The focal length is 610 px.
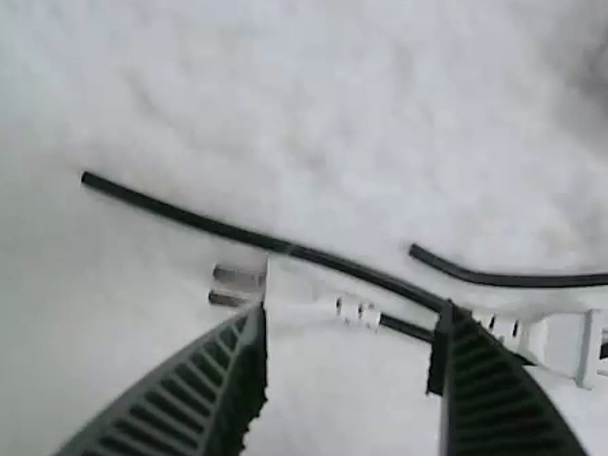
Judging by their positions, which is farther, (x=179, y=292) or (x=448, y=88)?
(x=179, y=292)

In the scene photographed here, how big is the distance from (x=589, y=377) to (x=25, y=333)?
0.188 meters

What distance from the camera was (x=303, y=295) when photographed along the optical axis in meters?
0.186

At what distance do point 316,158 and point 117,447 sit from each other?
116 millimetres

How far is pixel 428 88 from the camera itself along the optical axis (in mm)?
177

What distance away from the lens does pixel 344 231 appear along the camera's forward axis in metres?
0.193

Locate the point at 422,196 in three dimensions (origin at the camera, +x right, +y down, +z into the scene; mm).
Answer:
(36, -10, 186)

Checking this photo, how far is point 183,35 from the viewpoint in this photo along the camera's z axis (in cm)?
18.1

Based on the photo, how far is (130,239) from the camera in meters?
0.203

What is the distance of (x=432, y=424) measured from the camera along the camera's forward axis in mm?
209

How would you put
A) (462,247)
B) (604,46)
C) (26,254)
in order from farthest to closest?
(26,254), (462,247), (604,46)

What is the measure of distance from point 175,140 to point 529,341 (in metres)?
0.126

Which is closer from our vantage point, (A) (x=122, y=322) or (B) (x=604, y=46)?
(B) (x=604, y=46)

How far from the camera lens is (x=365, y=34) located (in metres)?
0.175

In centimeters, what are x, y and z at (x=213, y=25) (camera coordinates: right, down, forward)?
(-2.7, -6.0, 17.9)

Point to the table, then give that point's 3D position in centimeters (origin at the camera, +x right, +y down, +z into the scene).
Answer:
(277, 37), at (-0.8, -5.6, 17.8)

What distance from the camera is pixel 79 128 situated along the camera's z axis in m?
0.194

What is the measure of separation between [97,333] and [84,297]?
0.044 ft
